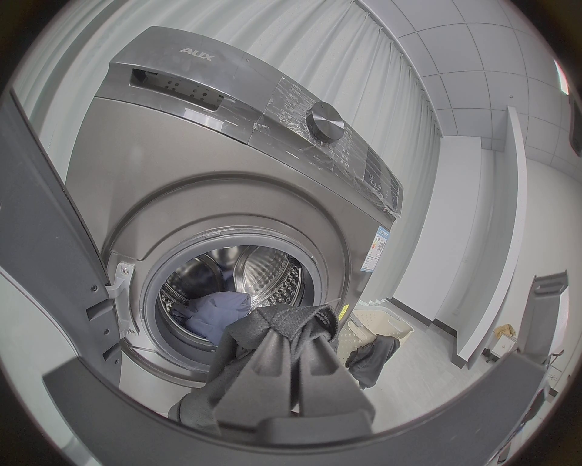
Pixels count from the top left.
When you look at this photo, can you tell me which of the two, the spot at (386, 349) or the spot at (394, 111), is positioned farther away from the camera that took it? Answer in a sentence.
From the camera's viewpoint, the farther of the spot at (386, 349) and the spot at (394, 111) is the spot at (394, 111).

Along the viewing direction, how far away is the spot at (166, 120)? Answer in a sentence.
From the viewpoint of this photo, the spot at (166, 120) is 115 mm away.

Check whether the distance from the camera to the spot at (194, 341) exceeds 520 mm.
No.

What's the camera's distance to the spot at (184, 231)? Answer in a sentence.
Along the camera's viewing axis, the spot at (184, 231) is 167 mm out.

Which sits in front relative to the camera, the spot at (391, 257) or the spot at (165, 275)? Answer in a sentence.
The spot at (391, 257) and the spot at (165, 275) differ in depth, and the closer of them is the spot at (165, 275).

From the spot at (166, 120), how far is the spot at (184, 231)? Answer in a sentence.
The actual distance between the spot at (166, 120) and the spot at (184, 231) is close to 127 mm.

